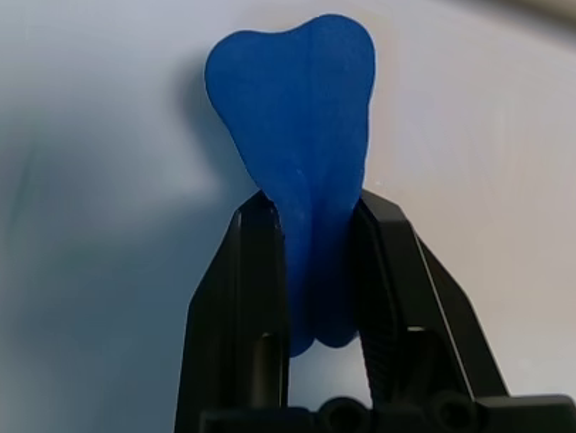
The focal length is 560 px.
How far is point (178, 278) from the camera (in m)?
0.169
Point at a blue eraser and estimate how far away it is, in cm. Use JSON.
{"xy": [288, 91], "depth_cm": 11.8}
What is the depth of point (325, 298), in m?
0.123
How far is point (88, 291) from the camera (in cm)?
17.2
